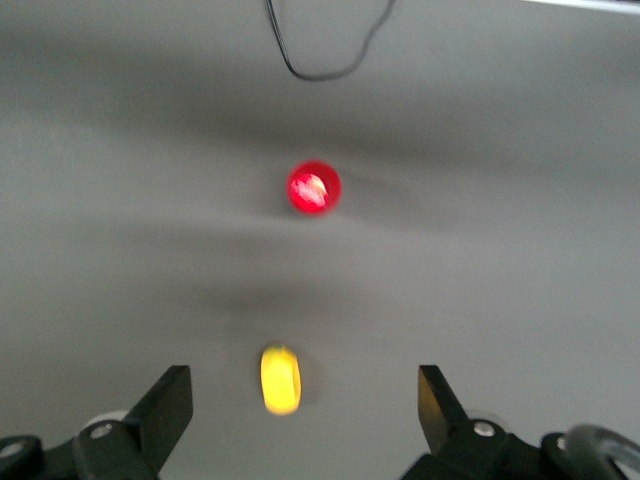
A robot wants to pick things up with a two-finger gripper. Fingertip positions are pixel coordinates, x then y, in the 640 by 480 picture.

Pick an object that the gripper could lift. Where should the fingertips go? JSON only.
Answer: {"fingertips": [[256, 377], [307, 376]]}

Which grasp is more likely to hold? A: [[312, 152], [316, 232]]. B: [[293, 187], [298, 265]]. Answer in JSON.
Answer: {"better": "A", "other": "finger_hits_object"}

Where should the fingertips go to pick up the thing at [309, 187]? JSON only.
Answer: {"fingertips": [[278, 174], [338, 211]]}

